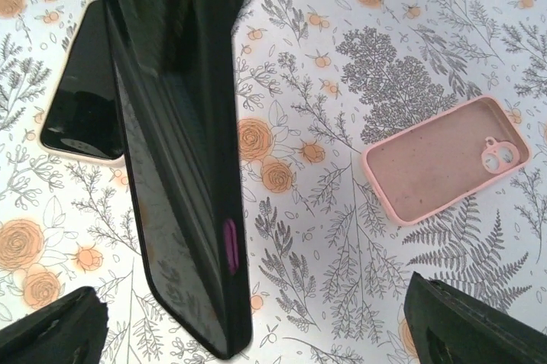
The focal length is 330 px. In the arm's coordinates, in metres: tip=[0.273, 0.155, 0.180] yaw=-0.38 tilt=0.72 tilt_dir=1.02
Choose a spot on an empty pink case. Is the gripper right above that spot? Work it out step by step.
Empty pink case: pixel (446, 157)
Going straight down, the gripper lands at: (253, 297)
Offset right in the picture ≈ 0.190 m
Offset up in the picture ≈ 0.110 m
Picture right, in the arm's axes = (cos(yaw), sin(yaw)) = (cos(-0.38), sin(-0.38)) = (0.929, -0.371)
Picture up, in the arm's axes = (-sin(yaw), cos(yaw)) = (0.371, 0.929)
Move = offset right × picture right + offset up × picture up = 0.190 × (0.929, -0.371) + 0.110 × (0.371, 0.929) = (0.217, 0.032) m
New position = tip + move = (0.273, 0.155) + (0.217, 0.032) = (0.490, 0.187) m
Length of the move = √(0.217² + 0.032²) = 0.219 m
Lined up (within 0.02 m)? 0.219 ≥ 0.02, so no
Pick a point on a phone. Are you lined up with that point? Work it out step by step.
Phone: pixel (171, 229)
Going straight down, the gripper lands at: (253, 297)
Offset right in the picture ≈ -0.031 m
Offset up in the picture ≈ 0.024 m
Picture right, in the arm's axes = (cos(yaw), sin(yaw)) = (cos(-0.38), sin(-0.38)) = (0.929, -0.371)
Picture up, in the arm's axes = (-sin(yaw), cos(yaw)) = (0.371, 0.929)
Move = offset right × picture right + offset up × picture up = -0.031 × (0.929, -0.371) + 0.024 × (0.371, 0.929) = (-0.020, 0.034) m
New position = tip + move = (0.273, 0.155) + (-0.020, 0.034) = (0.253, 0.189) m
Length of the move = √((-0.020)² + 0.034²) = 0.039 m
Lined up (within 0.02 m)? 0.039 ≥ 0.02, so no
